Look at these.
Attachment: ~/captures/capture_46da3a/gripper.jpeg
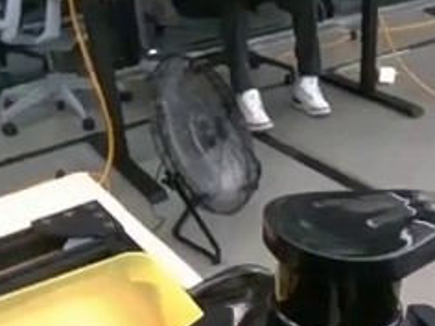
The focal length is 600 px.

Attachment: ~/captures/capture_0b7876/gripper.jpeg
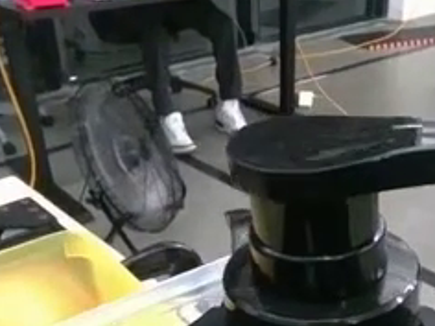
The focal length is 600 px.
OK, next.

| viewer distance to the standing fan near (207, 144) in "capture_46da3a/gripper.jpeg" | 6.7 ft |
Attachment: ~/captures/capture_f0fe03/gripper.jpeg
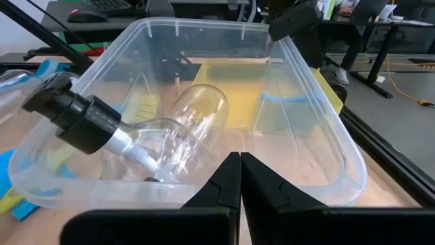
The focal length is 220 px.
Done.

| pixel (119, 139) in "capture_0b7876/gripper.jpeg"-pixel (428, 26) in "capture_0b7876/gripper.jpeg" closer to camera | pixel (119, 139) in "capture_0b7876/gripper.jpeg" |
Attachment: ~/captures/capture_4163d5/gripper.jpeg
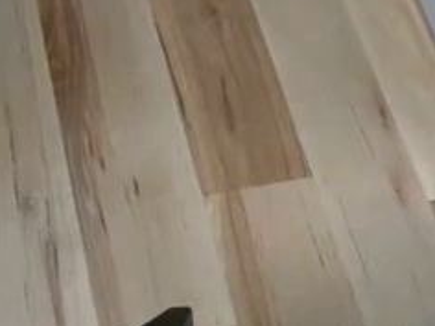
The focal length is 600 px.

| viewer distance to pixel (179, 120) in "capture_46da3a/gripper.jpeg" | 6.7 ft |
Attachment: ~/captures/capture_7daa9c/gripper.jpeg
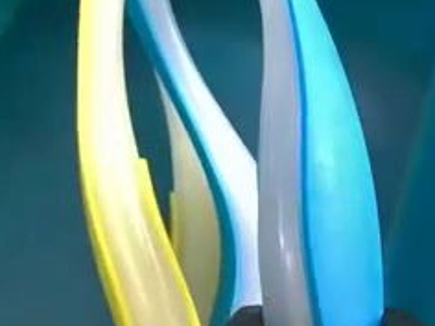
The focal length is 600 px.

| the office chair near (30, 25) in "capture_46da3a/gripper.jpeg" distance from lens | 9.3 ft |
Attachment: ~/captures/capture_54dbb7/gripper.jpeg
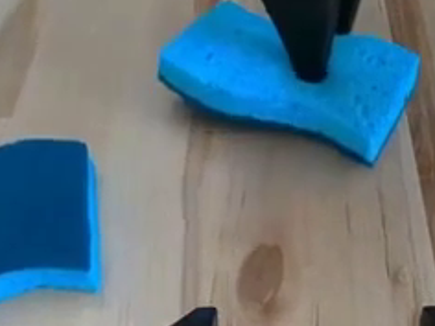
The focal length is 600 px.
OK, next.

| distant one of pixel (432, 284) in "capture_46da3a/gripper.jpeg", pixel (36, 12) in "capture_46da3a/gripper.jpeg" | pixel (36, 12) in "capture_46da3a/gripper.jpeg" |
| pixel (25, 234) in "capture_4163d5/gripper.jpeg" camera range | 0.7 ft |
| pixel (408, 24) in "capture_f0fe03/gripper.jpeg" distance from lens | 7.0 ft |
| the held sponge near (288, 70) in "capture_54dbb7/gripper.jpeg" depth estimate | 0.9 ft |
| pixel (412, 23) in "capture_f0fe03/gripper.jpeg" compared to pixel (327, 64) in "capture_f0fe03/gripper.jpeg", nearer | pixel (412, 23) in "capture_f0fe03/gripper.jpeg" |
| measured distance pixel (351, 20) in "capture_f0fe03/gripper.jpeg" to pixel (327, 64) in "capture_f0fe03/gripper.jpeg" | 3.2 ft |
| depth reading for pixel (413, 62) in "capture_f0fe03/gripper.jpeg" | 11.2 ft |
